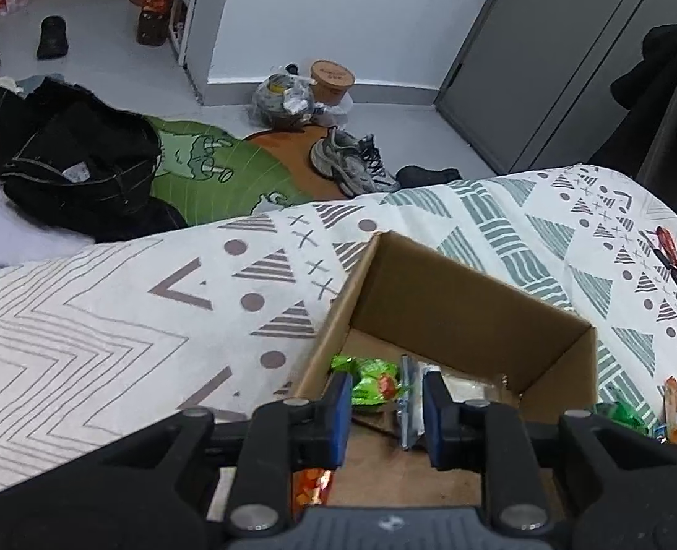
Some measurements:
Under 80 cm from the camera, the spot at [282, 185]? No.
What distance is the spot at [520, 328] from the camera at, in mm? 275 mm.
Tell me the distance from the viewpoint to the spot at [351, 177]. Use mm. 1092 mm.
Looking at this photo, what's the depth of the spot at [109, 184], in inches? 27.8 in.
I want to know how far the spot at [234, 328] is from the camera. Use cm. 30.1 cm.
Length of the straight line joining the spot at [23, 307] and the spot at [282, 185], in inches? 34.2 in.
